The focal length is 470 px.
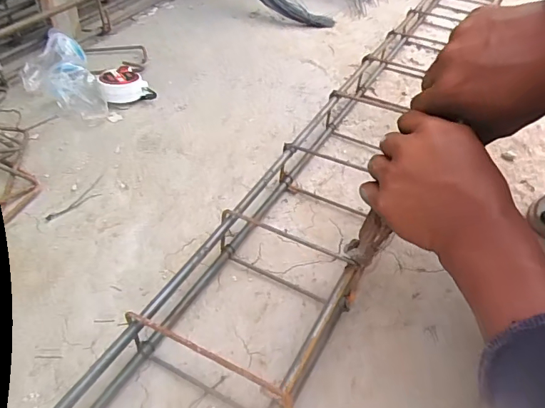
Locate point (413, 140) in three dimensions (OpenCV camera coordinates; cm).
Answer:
(11.1, -5.0, 36.5)

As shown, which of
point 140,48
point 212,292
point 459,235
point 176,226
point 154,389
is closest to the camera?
point 459,235

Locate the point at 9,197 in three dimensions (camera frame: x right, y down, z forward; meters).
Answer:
(-0.306, -0.007, 0.541)

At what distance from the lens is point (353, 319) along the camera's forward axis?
0.454 metres

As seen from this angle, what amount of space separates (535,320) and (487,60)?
18.9cm

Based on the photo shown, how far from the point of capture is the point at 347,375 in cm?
40.3

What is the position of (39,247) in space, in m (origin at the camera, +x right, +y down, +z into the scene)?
(-0.247, 0.046, 0.493)

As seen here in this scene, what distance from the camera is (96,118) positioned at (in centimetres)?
65.0

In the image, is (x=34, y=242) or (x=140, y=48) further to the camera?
(x=140, y=48)

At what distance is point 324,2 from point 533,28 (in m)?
0.829

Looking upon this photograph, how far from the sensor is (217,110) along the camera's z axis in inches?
28.11

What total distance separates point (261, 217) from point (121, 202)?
0.166m

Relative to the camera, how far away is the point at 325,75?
82.5cm

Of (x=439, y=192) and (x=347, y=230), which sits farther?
(x=347, y=230)

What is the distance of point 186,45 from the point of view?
34.87 inches

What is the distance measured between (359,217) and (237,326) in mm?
211

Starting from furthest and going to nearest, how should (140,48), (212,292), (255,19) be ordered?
(255,19)
(140,48)
(212,292)

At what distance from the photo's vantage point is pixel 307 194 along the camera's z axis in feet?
1.919

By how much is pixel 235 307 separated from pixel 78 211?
224 mm

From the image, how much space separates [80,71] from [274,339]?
1.590 ft

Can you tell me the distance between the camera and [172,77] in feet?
2.537

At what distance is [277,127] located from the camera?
2.275 feet

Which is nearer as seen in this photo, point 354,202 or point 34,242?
point 34,242
